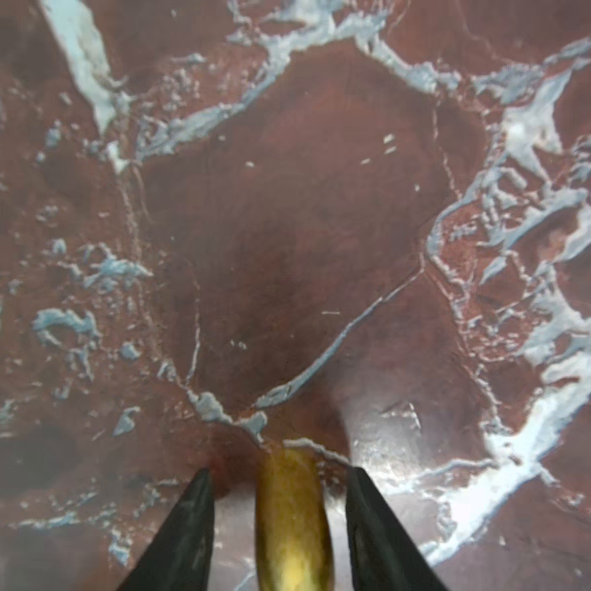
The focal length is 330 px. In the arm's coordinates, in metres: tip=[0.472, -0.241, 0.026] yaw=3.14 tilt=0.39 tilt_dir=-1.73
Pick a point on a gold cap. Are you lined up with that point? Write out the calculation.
Gold cap: at (291, 521)
Going straight down, the gripper lands at: (279, 481)
Error right in the picture ≈ 0.001 m
Error up in the picture ≈ 0.004 m
Picture right, in the arm's axes = (cos(yaw), sin(yaw)) = (cos(3.14), sin(3.14)) = (-1.000, 0.002)
Picture up, in the arm's axes = (-sin(yaw), cos(yaw)) = (-0.002, -1.000)
Move = error right * picture right + error up * picture up = 0.001 * (-1.000, 0.002) + 0.004 * (-0.002, -1.000) = (-0.001, -0.004) m
Goal = tip + move = (0.472, -0.241) + (-0.001, -0.004) = (0.471, -0.245) m
Length of the move = sqrt((-0.001)^2 + (-0.004)^2) = 0.004 m
Lined up (within 0.02 m)? 0.004 < 0.02, so yes
